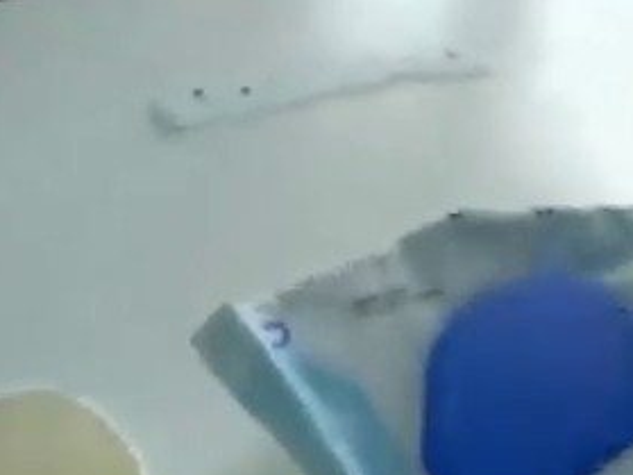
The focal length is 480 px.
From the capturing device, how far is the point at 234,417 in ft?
0.573

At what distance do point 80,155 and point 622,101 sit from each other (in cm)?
49.3

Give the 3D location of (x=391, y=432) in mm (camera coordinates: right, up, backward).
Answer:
(20, -52, -121)

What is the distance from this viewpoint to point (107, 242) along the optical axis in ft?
0.775

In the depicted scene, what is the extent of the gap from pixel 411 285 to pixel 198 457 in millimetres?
102

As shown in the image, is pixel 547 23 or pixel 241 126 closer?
pixel 241 126

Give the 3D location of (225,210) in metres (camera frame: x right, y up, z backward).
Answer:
(-0.048, 0.016, -0.255)

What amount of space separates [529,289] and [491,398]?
0.038 metres

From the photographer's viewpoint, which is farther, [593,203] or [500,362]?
[593,203]

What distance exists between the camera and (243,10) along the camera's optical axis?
0.466 m

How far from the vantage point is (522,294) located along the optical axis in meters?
0.142

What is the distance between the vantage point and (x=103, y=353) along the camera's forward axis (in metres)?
0.192

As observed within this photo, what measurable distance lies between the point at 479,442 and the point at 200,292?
14.1 centimetres

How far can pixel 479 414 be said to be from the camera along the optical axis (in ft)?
0.416

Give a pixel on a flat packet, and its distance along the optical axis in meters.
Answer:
(509, 396), 0.128 meters

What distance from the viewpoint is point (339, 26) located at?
0.445 meters

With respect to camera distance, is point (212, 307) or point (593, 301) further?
point (212, 307)

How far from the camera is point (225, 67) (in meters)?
0.370
